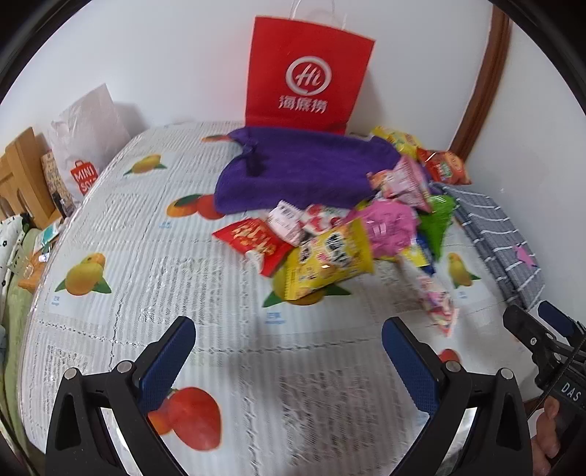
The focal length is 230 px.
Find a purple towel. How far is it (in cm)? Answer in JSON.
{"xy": [297, 167], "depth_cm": 35.7}
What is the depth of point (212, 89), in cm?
41.5
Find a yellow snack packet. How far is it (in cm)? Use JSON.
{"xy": [338, 255], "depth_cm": 19.1}
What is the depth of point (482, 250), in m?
0.296
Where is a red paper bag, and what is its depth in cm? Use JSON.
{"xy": [306, 70], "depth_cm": 31.5}
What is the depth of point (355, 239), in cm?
19.2
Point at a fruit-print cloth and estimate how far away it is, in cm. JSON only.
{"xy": [306, 387], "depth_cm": 15.6}
